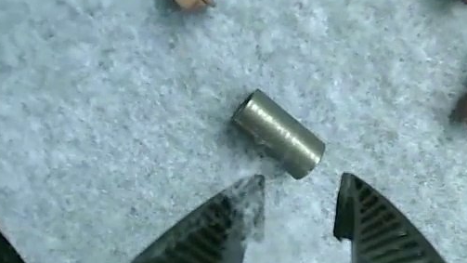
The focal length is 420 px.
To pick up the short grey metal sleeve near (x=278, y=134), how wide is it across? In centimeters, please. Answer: It's about 1.6 cm across.
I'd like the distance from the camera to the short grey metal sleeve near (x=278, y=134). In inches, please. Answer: Depth: 5.8 in.
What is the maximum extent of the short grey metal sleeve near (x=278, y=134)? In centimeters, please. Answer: I'd guess 3.5 cm.
